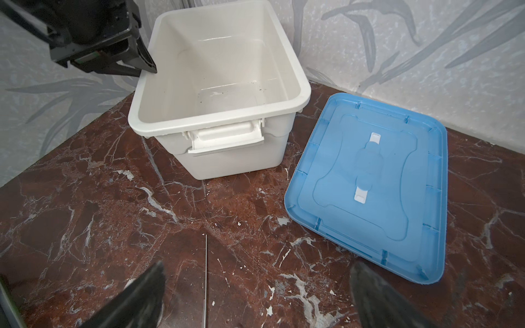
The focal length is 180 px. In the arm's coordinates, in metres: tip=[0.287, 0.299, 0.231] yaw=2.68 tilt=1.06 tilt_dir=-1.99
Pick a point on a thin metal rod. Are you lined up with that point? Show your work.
Thin metal rod: at (205, 315)
Where the gripper would land if lowered vertically: (265, 288)
Gap right in the picture ≈ -0.088 m
Gap up in the picture ≈ -0.029 m
Picture right, in the arm's axes = (cos(yaw), sin(yaw)) = (cos(2.68), sin(2.68)) = (-0.895, 0.445)
Picture up, in the arm's axes = (-sin(yaw), cos(yaw)) = (-0.445, -0.895)
Move = gap right × picture right + gap up × picture up = -0.088 × (-0.895, 0.445) + (-0.029) × (-0.445, -0.895) = (0.092, -0.013) m
New position = tip + move = (0.287, 0.299) + (0.092, -0.013) = (0.379, 0.286) m
Length of the move = √(0.092² + (-0.013)²) = 0.093 m
Lined up (within 0.02 m)? 0.093 ≥ 0.02, so no
